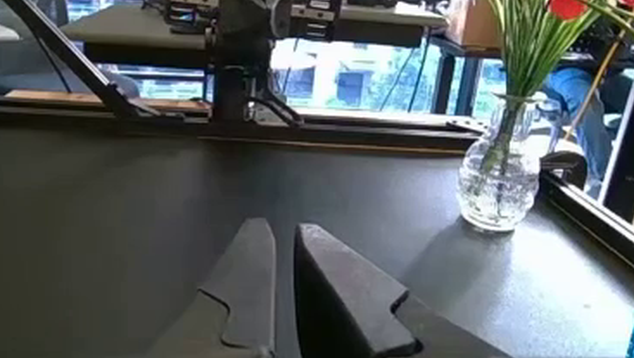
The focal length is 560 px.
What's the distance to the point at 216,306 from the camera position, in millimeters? 70 millimeters.
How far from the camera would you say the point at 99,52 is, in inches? 42.4 inches.
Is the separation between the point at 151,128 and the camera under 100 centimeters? Yep.
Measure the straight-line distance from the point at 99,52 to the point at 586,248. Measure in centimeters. 91.4 centimeters.
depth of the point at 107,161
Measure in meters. 0.627 meters.
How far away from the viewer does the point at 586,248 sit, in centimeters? 57.1 centimeters.
